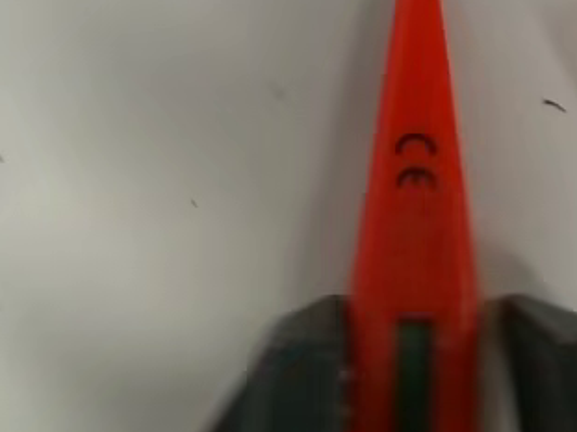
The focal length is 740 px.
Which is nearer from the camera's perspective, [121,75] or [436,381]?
[436,381]

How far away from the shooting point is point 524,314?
0.293ft

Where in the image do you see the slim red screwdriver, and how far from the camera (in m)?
[410,282], 0.090 m

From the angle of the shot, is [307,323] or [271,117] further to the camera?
[271,117]

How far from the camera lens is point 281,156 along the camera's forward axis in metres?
0.109

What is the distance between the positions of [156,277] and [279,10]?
0.044 m

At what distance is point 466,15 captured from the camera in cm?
10.8

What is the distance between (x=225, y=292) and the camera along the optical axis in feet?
0.348

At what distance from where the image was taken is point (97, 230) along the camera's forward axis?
0.112 metres

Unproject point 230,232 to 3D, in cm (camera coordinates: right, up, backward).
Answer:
(-0.8, -0.3, -10.8)

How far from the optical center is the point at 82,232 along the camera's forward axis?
0.113 m

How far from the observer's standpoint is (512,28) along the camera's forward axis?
0.349 feet

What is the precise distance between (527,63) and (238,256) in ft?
0.163

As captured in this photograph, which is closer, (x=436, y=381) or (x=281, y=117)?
(x=436, y=381)

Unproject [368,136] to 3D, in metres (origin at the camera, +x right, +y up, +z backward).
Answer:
(0.012, 0.011, -0.107)

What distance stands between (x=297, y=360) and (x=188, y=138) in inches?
1.84

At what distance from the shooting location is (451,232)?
0.302ft
